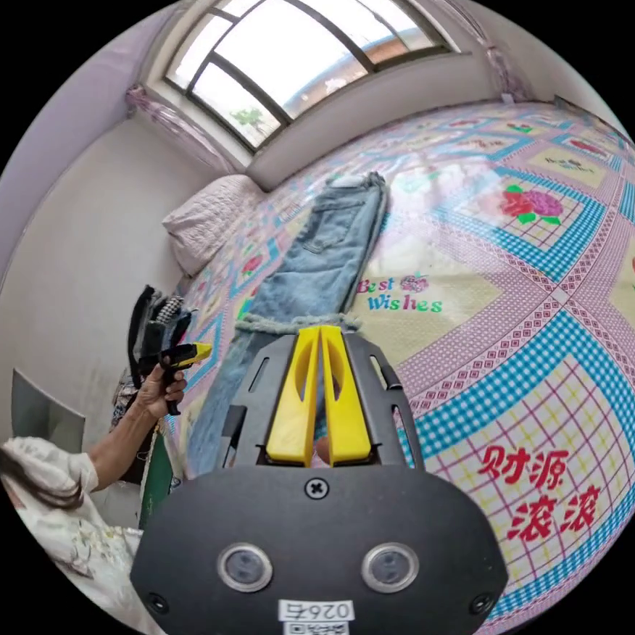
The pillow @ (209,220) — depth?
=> about 57.7 inches
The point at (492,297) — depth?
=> about 6.8 inches
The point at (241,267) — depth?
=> about 30.9 inches
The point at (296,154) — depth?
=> about 53.8 inches
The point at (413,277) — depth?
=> about 10.0 inches
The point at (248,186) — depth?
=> about 62.3 inches
